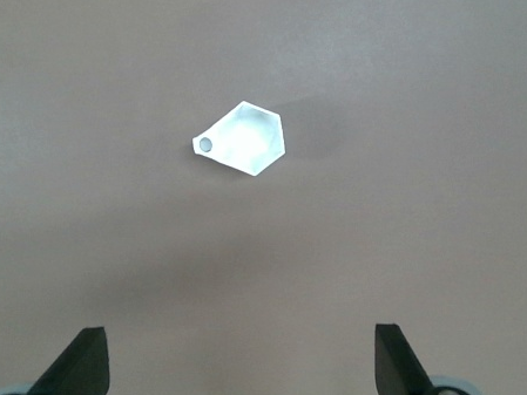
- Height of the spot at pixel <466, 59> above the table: 0.0in
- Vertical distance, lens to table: 24.3in
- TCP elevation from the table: 18.2in
